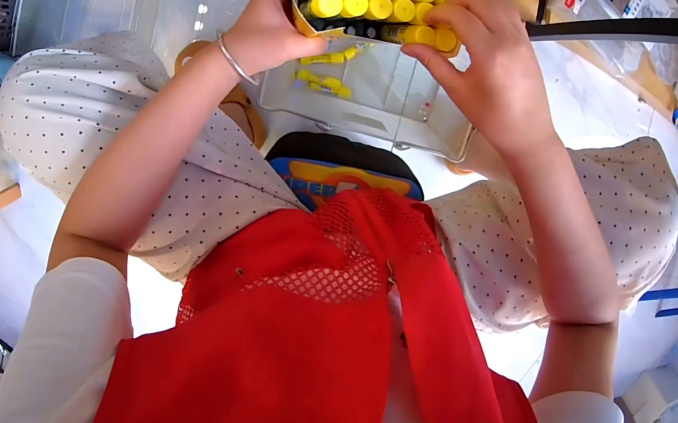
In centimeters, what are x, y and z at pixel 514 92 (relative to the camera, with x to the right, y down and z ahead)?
(11.9, -7.7, 20.0)

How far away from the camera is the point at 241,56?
25.5 cm

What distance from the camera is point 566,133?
27.55 inches

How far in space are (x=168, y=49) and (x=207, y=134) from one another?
0.367 metres

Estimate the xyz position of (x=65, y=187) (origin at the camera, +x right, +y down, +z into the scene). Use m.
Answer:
(-0.282, -0.020, 0.275)

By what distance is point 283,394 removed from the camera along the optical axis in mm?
185

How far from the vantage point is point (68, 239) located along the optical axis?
10.03 inches

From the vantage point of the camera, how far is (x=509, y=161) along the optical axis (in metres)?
0.235

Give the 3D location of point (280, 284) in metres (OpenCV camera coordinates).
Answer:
(-0.048, 0.062, 0.283)

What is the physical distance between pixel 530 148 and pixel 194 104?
0.890ft

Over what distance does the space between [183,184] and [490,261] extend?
1.156 ft

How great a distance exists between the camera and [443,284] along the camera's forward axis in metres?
0.231

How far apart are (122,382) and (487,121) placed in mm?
291

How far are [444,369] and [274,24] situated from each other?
277 millimetres

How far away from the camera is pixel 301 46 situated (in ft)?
0.839

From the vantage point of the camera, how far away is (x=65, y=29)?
0.538 metres

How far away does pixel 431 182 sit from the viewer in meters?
0.652
